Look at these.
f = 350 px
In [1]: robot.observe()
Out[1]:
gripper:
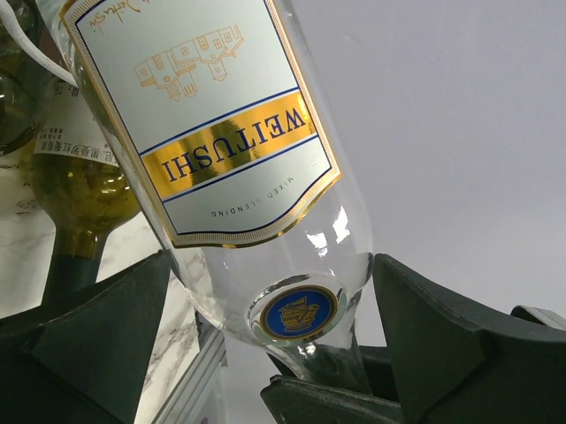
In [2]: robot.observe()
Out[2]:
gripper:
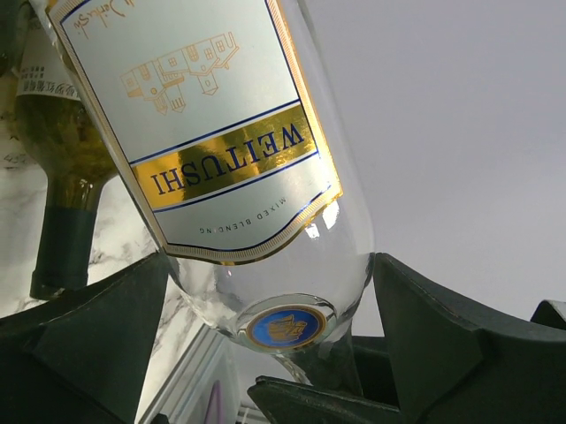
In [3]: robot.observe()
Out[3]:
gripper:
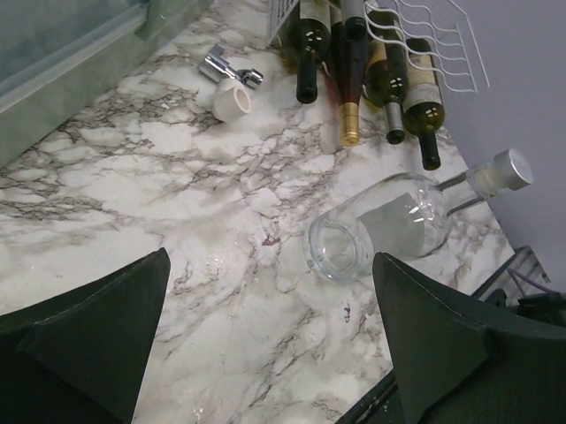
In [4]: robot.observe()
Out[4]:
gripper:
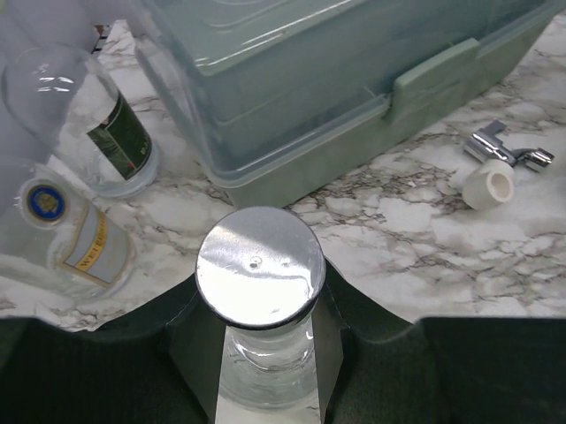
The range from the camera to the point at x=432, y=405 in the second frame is 8.8 centimetres.
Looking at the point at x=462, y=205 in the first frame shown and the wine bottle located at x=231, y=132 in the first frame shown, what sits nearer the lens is the wine bottle located at x=231, y=132 in the first frame shown.
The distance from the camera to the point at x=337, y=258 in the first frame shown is 12.3 centimetres.
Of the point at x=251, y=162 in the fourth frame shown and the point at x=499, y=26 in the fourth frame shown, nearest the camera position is the point at x=251, y=162 in the fourth frame shown.
